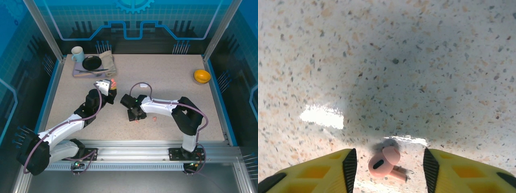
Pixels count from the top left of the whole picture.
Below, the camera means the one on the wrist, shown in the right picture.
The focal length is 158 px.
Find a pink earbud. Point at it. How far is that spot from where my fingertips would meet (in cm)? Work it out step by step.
Where the fingertips would meet: pixel (389, 156), depth ~ 9.3 cm
Pink earbud: pixel (381, 164), depth ~ 10.1 cm
Forward = object depth - fingertip depth = 10.1 - 9.3 = 0.8 cm
Right of the fingertips ~ -0.6 cm
Down from the fingertips ~ 0.8 cm
Total distance = sqrt(forward**2 + right**2 + down**2) = sqrt(0.8**2 + (-0.6)**2 + 0.8**2) = 1.3 cm
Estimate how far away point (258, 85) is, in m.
0.101
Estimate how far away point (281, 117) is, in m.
0.108
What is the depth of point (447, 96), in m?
0.100
